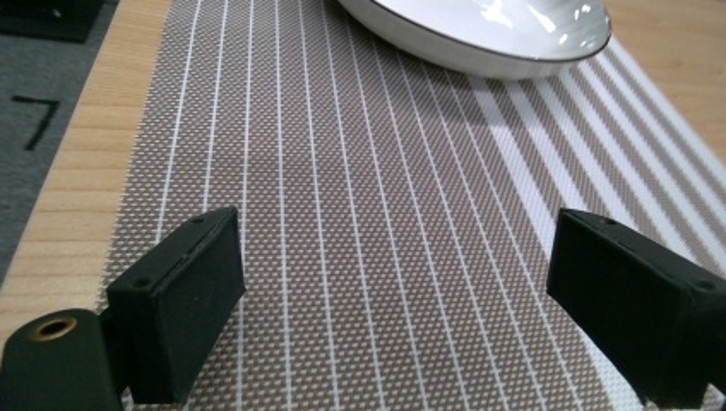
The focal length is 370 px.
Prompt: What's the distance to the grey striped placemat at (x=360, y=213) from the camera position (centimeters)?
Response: approx. 13.6 cm

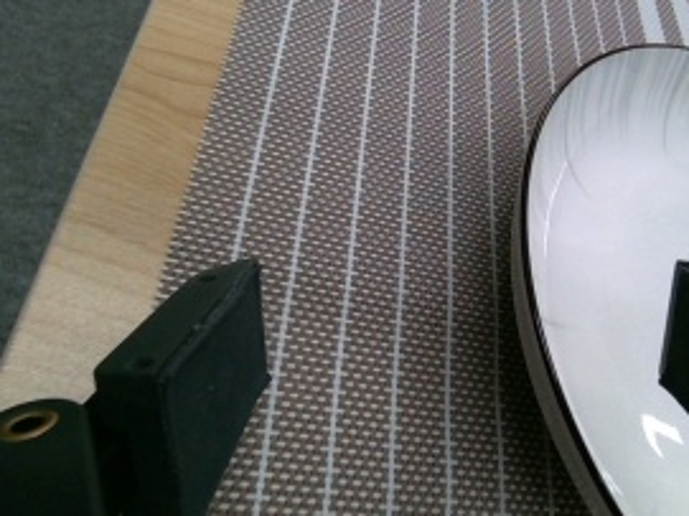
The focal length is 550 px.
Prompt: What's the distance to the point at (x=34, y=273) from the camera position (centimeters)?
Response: approx. 74.6 cm

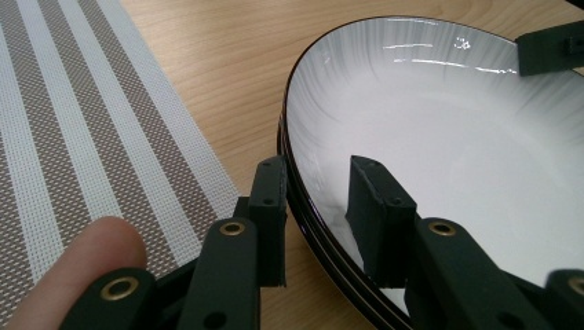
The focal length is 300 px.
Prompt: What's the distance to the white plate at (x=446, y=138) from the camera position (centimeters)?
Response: approx. 16.3 cm

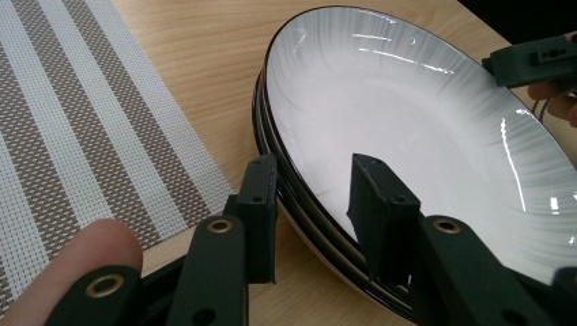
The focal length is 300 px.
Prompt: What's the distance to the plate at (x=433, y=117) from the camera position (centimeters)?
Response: approx. 20.0 cm

